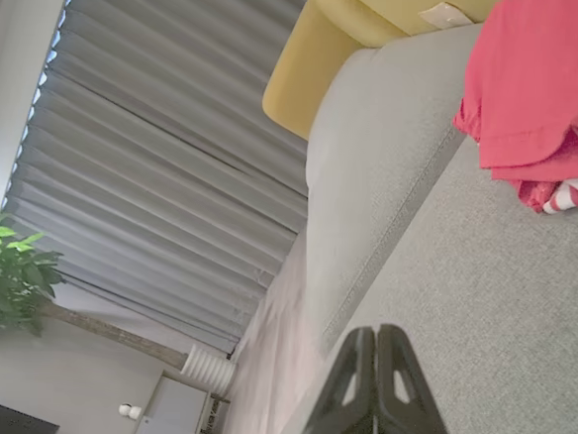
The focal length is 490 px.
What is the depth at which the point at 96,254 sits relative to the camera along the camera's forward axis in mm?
4241

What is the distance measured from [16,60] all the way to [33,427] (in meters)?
2.44

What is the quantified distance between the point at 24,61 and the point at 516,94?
410.2cm

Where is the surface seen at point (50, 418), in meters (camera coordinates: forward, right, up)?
(2.944, -1.401, -1.188)

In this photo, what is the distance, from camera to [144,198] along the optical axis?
161.57 inches

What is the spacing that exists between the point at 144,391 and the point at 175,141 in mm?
1855

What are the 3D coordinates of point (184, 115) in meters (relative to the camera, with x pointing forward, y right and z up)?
(3.920, -0.743, 0.722)

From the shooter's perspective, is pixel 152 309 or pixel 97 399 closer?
pixel 97 399

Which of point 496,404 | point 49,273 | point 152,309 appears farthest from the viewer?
point 152,309

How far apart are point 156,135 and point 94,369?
5.739ft

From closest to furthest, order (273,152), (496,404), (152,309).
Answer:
1. (496,404)
2. (273,152)
3. (152,309)

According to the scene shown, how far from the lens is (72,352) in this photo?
11.621 ft

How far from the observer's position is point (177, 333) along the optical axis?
436.7 cm

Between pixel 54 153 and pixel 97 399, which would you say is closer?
pixel 97 399

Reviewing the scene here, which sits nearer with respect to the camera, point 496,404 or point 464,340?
point 496,404

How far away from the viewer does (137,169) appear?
4.04 meters

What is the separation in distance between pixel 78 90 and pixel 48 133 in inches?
15.58

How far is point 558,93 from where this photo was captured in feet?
0.69

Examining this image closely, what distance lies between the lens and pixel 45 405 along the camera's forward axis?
300.9cm

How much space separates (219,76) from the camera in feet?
12.58

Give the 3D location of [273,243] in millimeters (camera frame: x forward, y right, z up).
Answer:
(4166, -123, -224)

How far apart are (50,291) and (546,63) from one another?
3856 millimetres

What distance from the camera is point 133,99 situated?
3.91m
